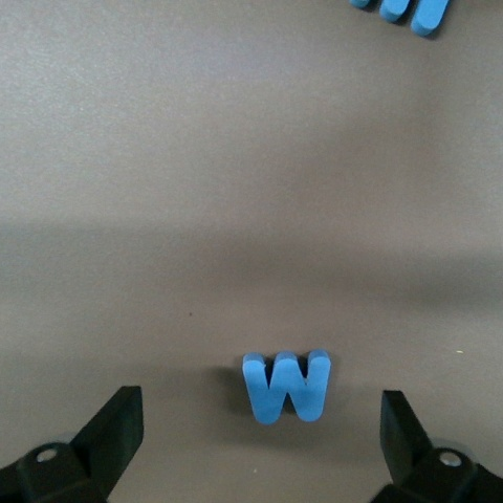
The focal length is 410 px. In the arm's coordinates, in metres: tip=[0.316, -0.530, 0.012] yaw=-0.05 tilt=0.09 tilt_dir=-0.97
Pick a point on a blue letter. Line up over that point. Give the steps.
Blue letter: at (307, 390)
Spot straight below the gripper: (262, 393)
Error right in the image ≈ 0.019 m
Error up in the image ≈ 0.000 m
Image right, in the arm's axes = (cos(yaw), sin(yaw)) = (cos(-0.05), sin(-0.05)) = (0.999, -0.050)
Image up, in the arm's axes = (-sin(yaw), cos(yaw)) = (0.050, 0.999)
Move = error right · image right + error up · image up = 0.019 · (0.999, -0.050) + 0.000 · (0.050, 0.999) = (0.019, -0.001) m
New position = tip + move = (0.316, -0.530) + (0.019, -0.001) = (0.335, -0.531) m
Distance to move = √(0.019² + (-0.001)²) = 0.019 m
Lined up before moving (within 0.02 m)? 0.019 < 0.02, so yes
